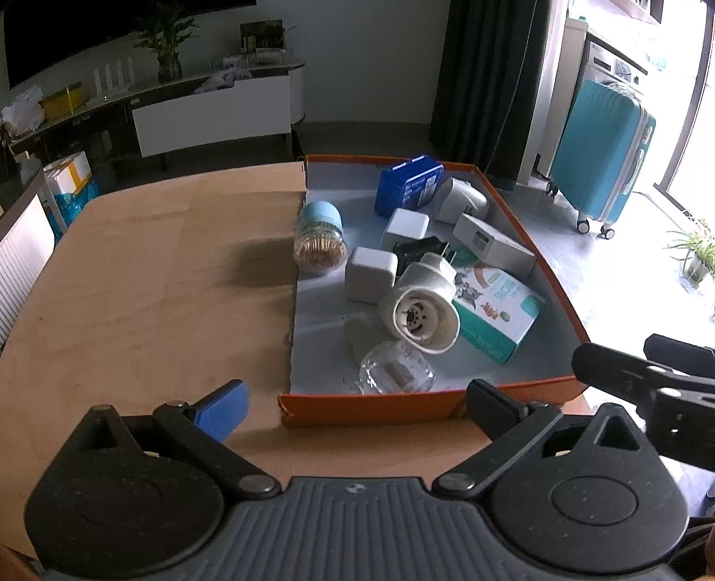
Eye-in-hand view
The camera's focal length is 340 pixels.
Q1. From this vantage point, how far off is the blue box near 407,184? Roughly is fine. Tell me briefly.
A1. In camera coordinates, the blue box near 407,184 has a depth of 0.34m.

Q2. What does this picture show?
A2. A black gripper reaches over a table towards a shallow orange-edged tray holding small boxes, white plugs and adapters, and clear containers, with a room and a blue suitcase behind.

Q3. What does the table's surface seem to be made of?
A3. It seems to be made of wood.

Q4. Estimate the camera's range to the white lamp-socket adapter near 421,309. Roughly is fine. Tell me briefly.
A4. The camera sees the white lamp-socket adapter near 421,309 at a depth of 0.23m.

